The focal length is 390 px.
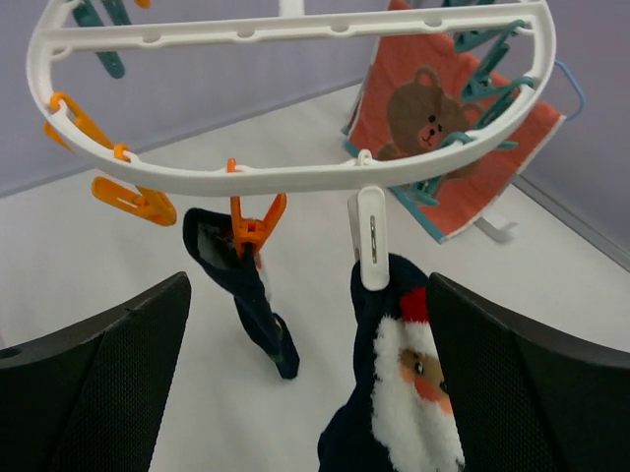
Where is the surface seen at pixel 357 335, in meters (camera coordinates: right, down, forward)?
(0.021, 0.048, 0.190)

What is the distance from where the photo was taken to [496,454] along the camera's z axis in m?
0.09

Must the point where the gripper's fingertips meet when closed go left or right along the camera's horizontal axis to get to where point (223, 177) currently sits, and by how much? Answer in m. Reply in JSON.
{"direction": "left", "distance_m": 0.039}

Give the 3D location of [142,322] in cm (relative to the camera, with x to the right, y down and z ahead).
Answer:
(-4.8, 2.3, 10.6)

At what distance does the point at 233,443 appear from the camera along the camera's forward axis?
380 millimetres

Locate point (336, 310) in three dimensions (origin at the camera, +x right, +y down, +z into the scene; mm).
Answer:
(25, 89, 478)

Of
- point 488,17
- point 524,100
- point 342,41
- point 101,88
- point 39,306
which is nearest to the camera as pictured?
point 524,100

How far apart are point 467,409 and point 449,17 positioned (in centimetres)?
23.9

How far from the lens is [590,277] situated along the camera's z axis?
53.1cm

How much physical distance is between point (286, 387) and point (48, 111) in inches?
13.02

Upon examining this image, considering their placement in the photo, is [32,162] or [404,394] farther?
[32,162]

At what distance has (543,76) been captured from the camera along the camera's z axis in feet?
0.71

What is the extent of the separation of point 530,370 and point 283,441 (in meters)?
0.36

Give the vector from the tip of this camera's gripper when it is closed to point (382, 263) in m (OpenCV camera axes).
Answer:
(0.037, -0.006, 0.046)

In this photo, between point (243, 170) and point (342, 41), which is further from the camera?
point (342, 41)

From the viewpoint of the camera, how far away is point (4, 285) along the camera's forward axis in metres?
0.47

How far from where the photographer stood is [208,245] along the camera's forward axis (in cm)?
23.0

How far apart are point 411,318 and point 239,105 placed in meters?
0.64

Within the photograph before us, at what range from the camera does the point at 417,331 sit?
17.8cm

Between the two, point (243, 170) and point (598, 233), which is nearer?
point (243, 170)

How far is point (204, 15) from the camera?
578mm

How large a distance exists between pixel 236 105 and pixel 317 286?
16.00 inches

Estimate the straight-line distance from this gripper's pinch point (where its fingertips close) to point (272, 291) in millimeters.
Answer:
348

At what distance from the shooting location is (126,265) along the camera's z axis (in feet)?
1.64

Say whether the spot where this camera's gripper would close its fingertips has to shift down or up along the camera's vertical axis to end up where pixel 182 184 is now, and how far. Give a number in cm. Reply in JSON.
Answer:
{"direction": "up", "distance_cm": 4.4}

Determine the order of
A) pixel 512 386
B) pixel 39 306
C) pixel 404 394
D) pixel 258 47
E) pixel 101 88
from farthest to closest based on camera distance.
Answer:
pixel 258 47
pixel 101 88
pixel 39 306
pixel 404 394
pixel 512 386

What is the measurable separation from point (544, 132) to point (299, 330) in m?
0.36
